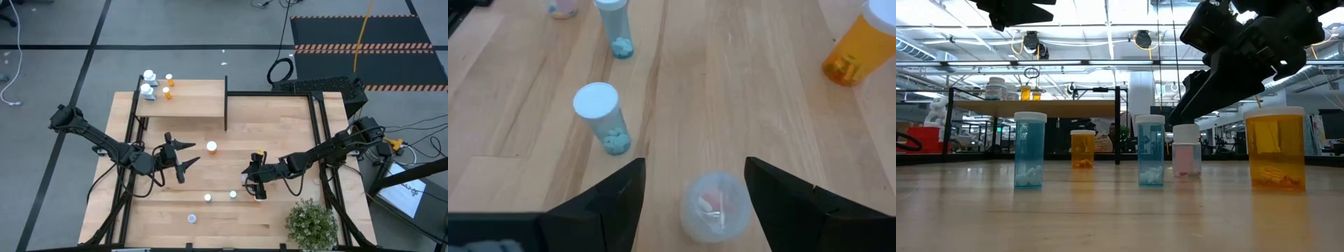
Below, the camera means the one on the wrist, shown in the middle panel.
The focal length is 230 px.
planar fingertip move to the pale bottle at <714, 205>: right by 1.9cm, down by 5.3cm
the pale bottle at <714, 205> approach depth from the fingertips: 3.4cm
